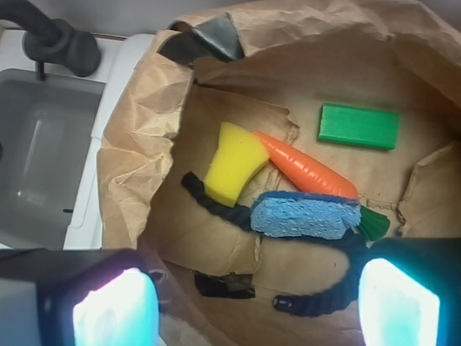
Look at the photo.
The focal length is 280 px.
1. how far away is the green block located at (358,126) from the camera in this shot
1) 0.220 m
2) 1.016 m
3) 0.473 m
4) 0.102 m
1
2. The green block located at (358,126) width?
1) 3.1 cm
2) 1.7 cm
1
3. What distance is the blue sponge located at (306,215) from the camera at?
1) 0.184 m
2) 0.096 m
1
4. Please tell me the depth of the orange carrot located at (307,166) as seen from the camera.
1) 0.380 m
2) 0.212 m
2
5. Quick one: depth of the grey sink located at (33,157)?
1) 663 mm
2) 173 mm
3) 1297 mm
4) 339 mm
4
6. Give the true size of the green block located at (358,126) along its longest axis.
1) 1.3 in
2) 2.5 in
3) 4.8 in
2
